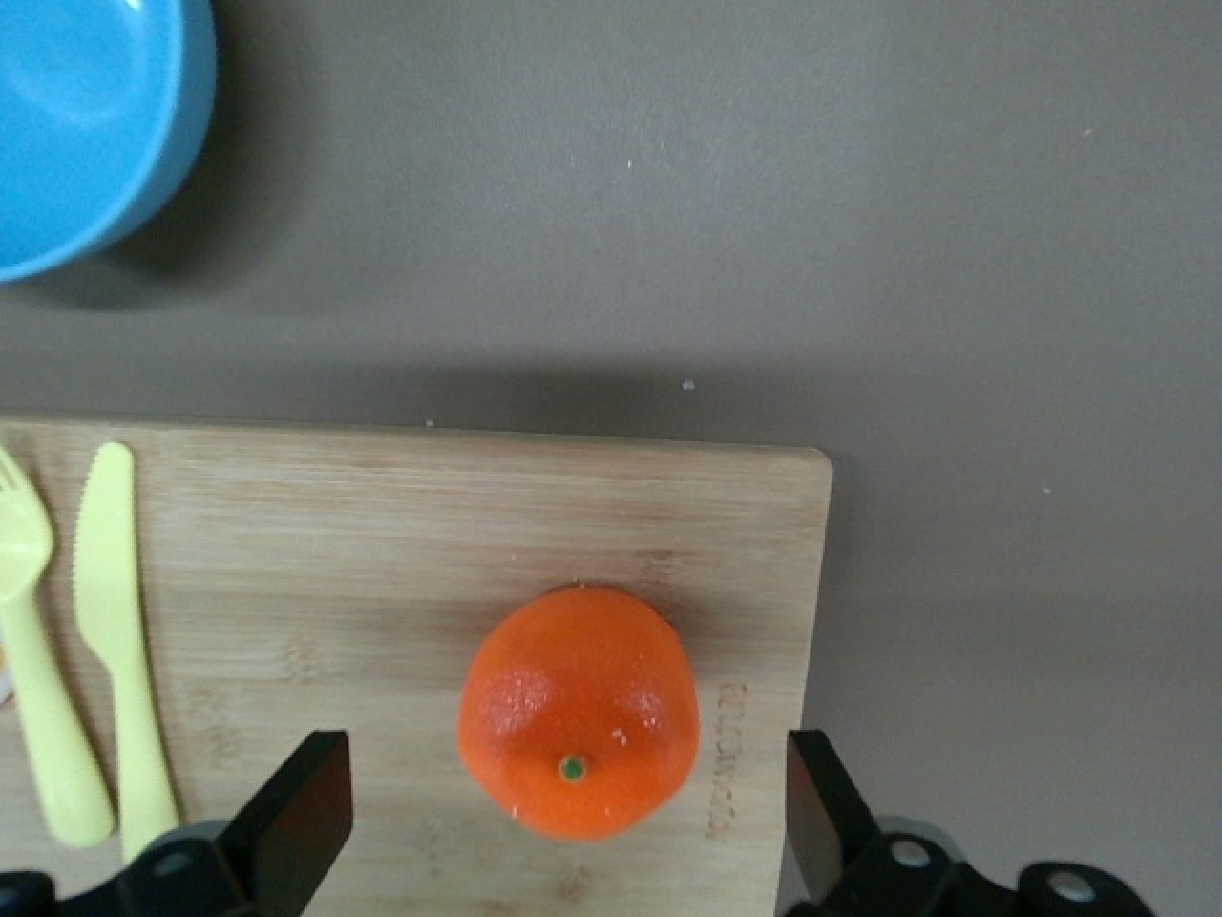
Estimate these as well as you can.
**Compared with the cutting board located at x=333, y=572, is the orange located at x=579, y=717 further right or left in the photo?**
right

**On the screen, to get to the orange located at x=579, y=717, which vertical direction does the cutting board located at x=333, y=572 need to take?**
down

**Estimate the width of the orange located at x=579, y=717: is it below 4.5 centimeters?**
No

